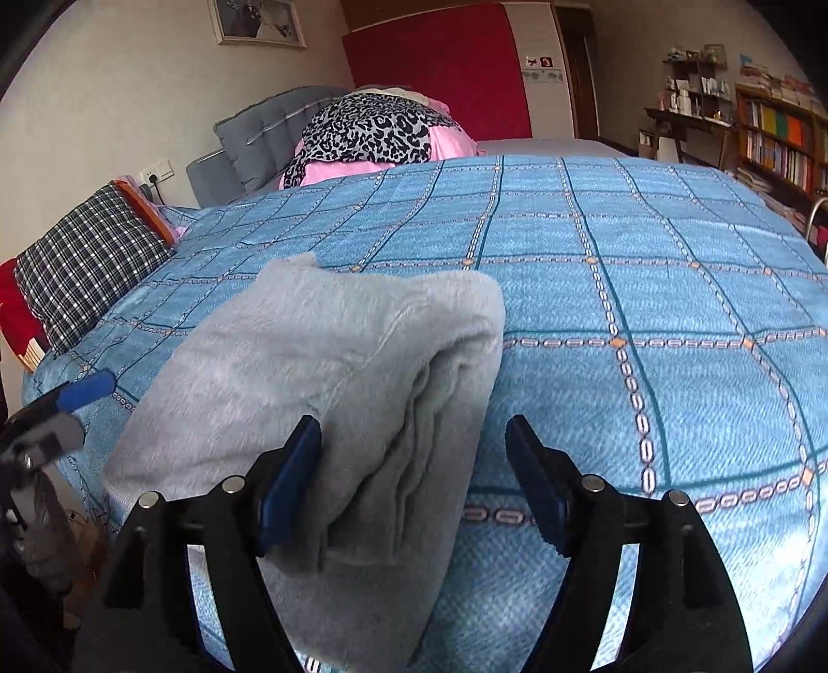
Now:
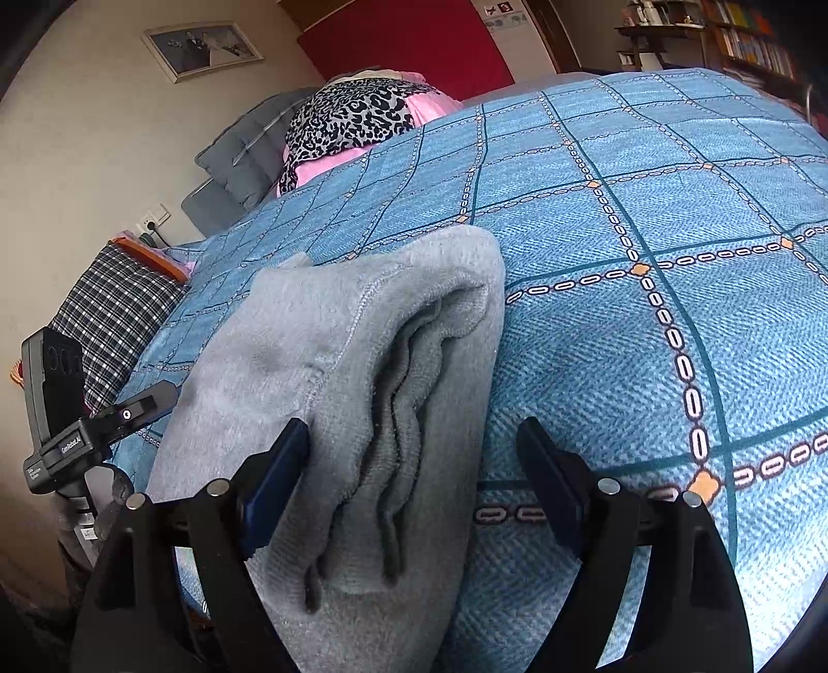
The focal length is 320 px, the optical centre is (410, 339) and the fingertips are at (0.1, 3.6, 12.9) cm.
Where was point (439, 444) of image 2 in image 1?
[444, 446]
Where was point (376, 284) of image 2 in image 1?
[410, 309]
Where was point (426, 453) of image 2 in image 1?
[435, 452]
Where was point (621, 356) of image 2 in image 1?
[593, 407]
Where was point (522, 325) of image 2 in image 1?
[513, 369]
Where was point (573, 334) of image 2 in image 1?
[556, 384]
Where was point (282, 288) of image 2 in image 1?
[298, 284]
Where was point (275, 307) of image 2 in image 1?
[289, 300]
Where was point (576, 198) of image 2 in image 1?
[574, 269]
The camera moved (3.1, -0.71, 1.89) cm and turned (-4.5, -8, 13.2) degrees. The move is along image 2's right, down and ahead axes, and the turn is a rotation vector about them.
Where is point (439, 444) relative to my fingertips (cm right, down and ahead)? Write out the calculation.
Match in image 1: (444, 446)
Lens distortion: small
Corrected for the turn = (444, 446) rotated by (4.5, 8, -13.2) degrees = (510, 406)
Parallax in x = 510 - 439 = 71 px
Pixels from centre = 510 - 410 = 100 px
Depth = (focal length * move right - pixels from centre * move ahead) / parallax = (320 * 3.1 - 100 * 1.89) / 71 = (992 - 189) / 71 = 803 / 71 = 11.3 cm
Right of the camera: about 1.1 cm
Down from the camera: about 3.9 cm
Offset = (right, down, depth) - fingertips = (1.1, 3.9, 11.3) - (0.1, 3.6, 12.9) = (1.0, 0.3, -1.6) cm
Between the fingers? yes
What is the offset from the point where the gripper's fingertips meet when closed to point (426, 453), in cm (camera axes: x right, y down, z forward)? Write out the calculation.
Match in image 1: (435, 452)
Lens distortion: small
Corrected for the turn = (435, 452) rotated by (4.5, 8, -13.2) degrees = (502, 413)
Parallax in x = 502 - 426 = 76 px
Pixels from centre = 502 - 410 = 92 px
Depth = (focal length * move right - pixels from centre * move ahead) / parallax = (320 * 3.1 - 92 * 1.89) / 76 = (992 - 173.88) / 76 = 818.12 / 76 = 10.8 cm
Right of the camera: about 0.6 cm
Down from the camera: about 4.0 cm
Offset = (right, down, depth) - fingertips = (0.6, 4.0, 10.8) - (0.1, 3.6, 12.9) = (0.5, 0.4, -2.1) cm
Between the fingers? yes
